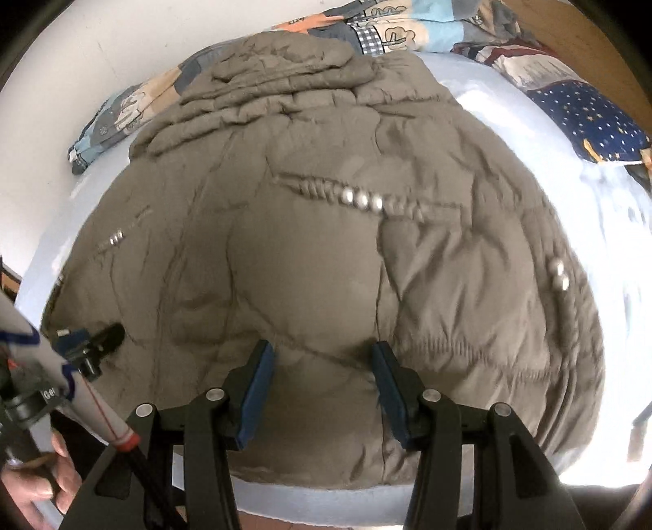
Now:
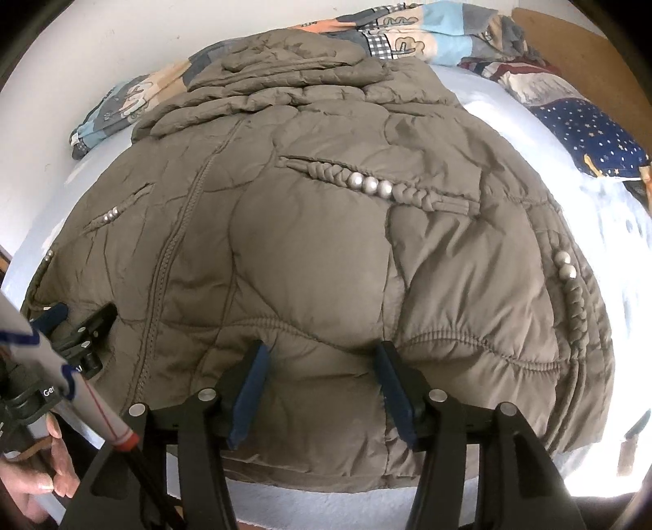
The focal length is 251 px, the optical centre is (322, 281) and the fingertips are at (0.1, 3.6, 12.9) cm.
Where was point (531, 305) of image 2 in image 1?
[524, 317]
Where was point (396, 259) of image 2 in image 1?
[388, 272]
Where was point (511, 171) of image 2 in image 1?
[504, 176]
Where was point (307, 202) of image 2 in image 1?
[301, 219]
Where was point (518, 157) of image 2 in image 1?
[512, 158]
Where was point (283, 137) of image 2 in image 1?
[276, 152]
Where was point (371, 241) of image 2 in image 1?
[363, 254]
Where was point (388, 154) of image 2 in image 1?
[380, 165]
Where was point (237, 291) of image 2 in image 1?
[237, 309]
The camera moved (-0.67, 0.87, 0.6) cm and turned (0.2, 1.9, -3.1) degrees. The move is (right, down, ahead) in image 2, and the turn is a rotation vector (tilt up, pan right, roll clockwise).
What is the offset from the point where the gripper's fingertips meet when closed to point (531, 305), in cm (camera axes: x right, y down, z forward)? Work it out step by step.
In image 1: (524, 317)
Lens distortion: too large to triangulate
Depth ≈ 9.0 cm
Right of the camera ≈ 10.2 cm
Down from the camera ≈ 1.2 cm
Offset = (right, down, depth) - fingertips = (10.2, 1.2, 9.0) - (0.1, 3.6, 12.9) = (10.1, -2.4, -3.9) cm
If I closed now, would that point be between the fingertips? no
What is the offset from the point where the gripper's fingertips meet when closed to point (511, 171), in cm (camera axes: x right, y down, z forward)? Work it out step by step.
In image 1: (504, 176)
Lens distortion: too large to triangulate
Depth ≈ 12.6 cm
Right of the camera ≈ 13.3 cm
Down from the camera ≈ -7.8 cm
Offset = (right, down, depth) - fingertips = (13.3, -7.8, 12.6) - (0.1, 3.6, 12.9) = (13.2, -11.4, -0.3) cm
If I closed now, would that point be between the fingertips? no
